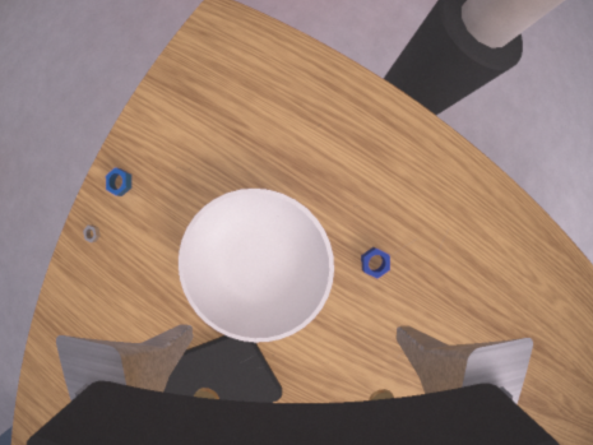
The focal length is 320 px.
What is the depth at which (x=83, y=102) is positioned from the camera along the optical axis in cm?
86.6

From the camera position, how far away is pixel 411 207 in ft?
0.743

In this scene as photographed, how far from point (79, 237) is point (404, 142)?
277mm

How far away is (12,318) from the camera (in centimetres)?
90.3

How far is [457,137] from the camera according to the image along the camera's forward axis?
0.735 feet

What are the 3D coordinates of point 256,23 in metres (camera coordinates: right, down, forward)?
(-0.031, -0.160, 0.218)

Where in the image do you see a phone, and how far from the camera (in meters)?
[226, 371], 0.223 meters

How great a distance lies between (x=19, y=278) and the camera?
35.24 inches

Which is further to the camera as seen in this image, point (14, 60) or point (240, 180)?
point (14, 60)

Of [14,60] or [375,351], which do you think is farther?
[14,60]

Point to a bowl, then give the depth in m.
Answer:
(255, 265), 0.223 m

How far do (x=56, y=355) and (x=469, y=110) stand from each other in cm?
114.8

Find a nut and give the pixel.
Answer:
[380, 268]

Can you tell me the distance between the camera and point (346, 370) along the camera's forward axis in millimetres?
232

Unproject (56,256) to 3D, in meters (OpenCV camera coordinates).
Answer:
(-0.215, 0.033, 0.226)

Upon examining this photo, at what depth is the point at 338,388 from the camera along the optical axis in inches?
9.18

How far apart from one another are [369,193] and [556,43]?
4.723 feet

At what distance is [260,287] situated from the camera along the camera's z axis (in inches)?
8.82

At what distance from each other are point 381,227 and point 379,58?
84.8 centimetres
